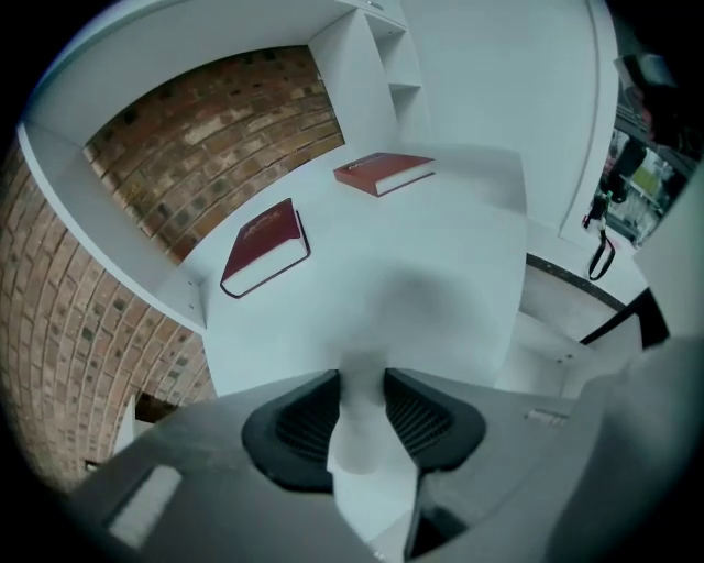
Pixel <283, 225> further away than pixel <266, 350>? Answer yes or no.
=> Yes.
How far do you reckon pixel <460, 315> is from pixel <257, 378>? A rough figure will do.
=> 21cm.
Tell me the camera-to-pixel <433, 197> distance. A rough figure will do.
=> 26cm.
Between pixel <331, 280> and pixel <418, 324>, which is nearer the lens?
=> Pixel <418, 324>.
